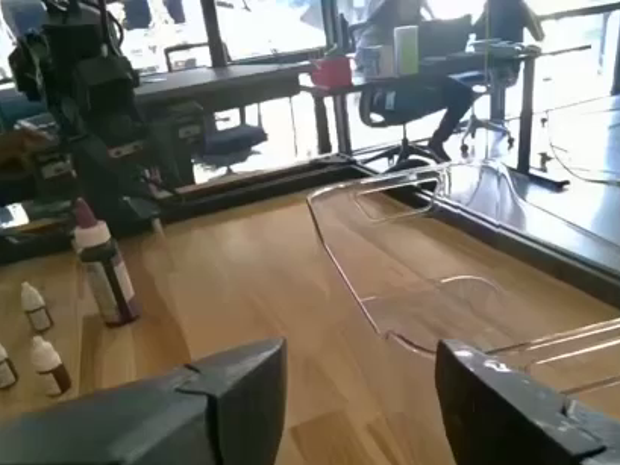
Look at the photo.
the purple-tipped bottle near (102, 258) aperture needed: 0.032 m
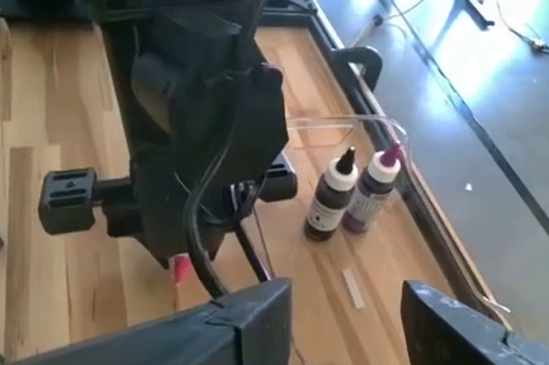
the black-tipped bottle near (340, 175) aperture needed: 0.032 m
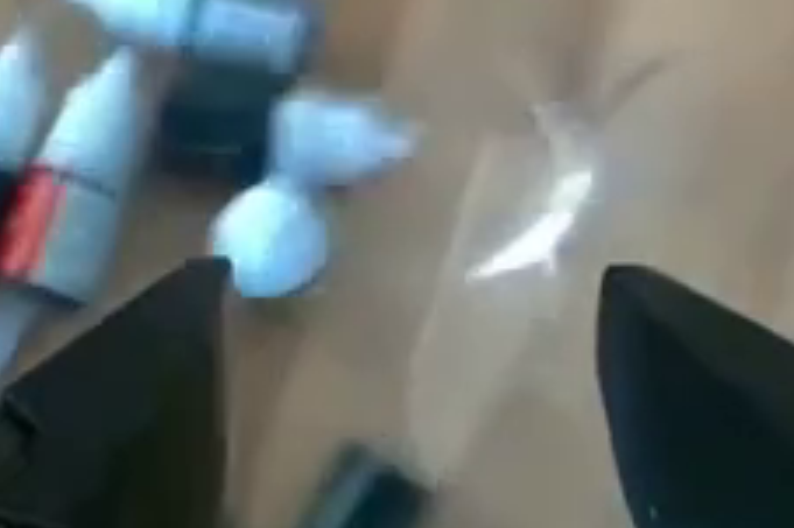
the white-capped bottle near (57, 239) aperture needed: 0.017 m
